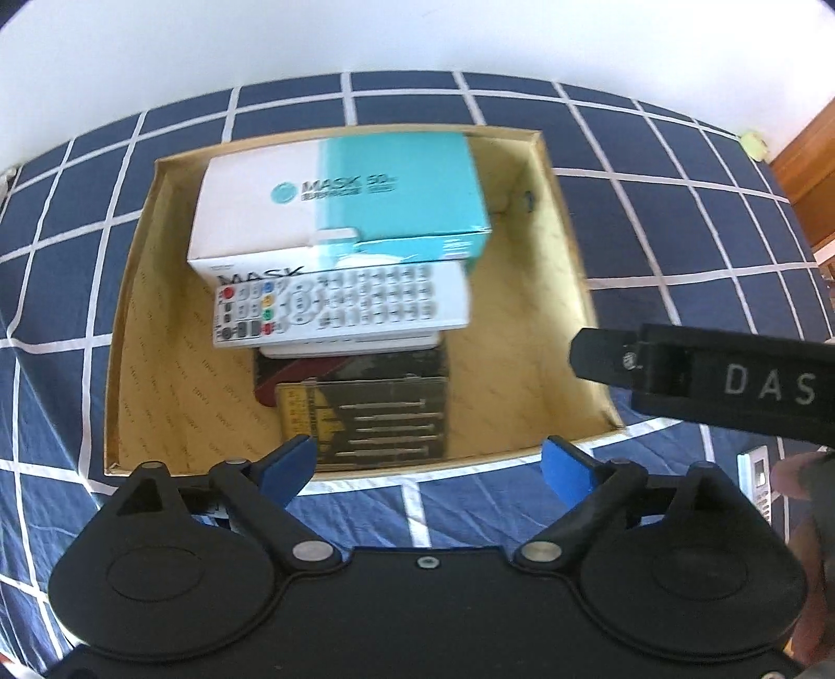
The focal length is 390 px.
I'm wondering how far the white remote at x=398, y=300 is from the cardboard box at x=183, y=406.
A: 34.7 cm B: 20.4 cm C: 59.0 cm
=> B
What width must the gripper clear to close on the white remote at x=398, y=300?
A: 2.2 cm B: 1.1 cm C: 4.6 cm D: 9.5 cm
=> C
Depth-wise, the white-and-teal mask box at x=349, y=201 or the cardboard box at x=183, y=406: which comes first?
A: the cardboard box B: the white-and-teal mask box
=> B
